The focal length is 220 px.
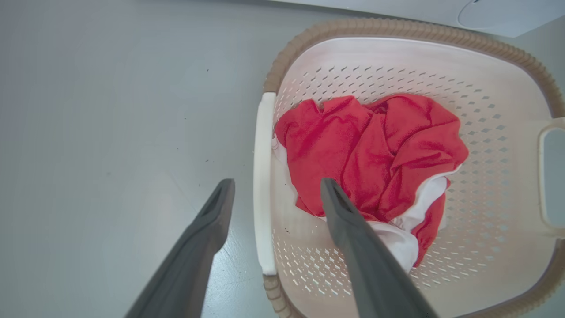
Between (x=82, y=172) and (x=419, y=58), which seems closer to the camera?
(x=419, y=58)

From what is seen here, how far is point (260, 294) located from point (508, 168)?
32.8 cm

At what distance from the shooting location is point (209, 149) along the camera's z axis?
269 mm

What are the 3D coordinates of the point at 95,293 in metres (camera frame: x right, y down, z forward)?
(-0.220, 0.148, 0.245)

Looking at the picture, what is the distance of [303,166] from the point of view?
0.26 m

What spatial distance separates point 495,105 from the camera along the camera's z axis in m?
0.22

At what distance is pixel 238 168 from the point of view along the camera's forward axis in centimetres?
27.4

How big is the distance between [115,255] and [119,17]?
0.29m

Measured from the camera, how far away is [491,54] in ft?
0.57

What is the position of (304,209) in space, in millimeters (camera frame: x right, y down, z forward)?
(29, 51, 270)

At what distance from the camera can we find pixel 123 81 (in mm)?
252

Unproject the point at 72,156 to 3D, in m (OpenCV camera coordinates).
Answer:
(-0.242, -0.014, 0.242)

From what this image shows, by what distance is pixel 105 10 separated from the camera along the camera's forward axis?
0.25 metres

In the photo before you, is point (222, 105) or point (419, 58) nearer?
point (419, 58)

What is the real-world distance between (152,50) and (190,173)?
15.7 centimetres

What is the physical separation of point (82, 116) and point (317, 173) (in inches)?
11.11

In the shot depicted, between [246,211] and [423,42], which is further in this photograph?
[246,211]

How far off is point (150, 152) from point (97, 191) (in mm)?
75

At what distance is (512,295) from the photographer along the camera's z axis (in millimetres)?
194

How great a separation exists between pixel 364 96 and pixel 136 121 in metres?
0.27

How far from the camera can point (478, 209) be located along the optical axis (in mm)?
252
